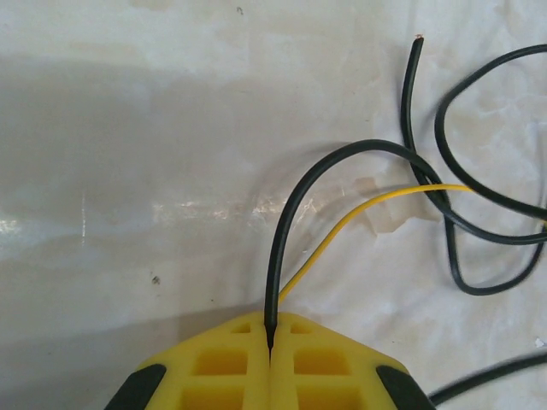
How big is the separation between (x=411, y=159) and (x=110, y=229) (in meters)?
0.095

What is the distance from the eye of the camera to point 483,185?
0.470ft

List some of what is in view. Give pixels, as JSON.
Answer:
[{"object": "yellow cable", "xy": [361, 206]}, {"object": "black cable", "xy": [281, 231]}]

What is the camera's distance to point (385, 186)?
11.6 cm

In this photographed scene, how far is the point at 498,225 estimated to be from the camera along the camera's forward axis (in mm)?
150

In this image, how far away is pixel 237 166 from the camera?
0.296ft

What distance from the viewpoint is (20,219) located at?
0.068m

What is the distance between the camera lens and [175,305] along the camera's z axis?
0.275ft

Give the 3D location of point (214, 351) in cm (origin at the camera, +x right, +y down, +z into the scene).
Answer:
(-1.1, 3.1, 7.1)

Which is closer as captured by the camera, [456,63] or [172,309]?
[172,309]

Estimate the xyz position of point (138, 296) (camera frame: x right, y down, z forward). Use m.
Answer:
(-0.031, 0.021, 0.080)

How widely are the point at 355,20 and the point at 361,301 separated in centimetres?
9.2

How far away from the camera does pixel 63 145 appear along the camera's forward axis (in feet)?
0.235

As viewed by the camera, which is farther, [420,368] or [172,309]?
[420,368]

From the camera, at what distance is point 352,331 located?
0.364 ft

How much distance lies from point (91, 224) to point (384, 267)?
9.2 cm

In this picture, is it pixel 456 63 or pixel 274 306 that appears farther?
pixel 456 63

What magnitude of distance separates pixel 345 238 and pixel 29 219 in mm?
85
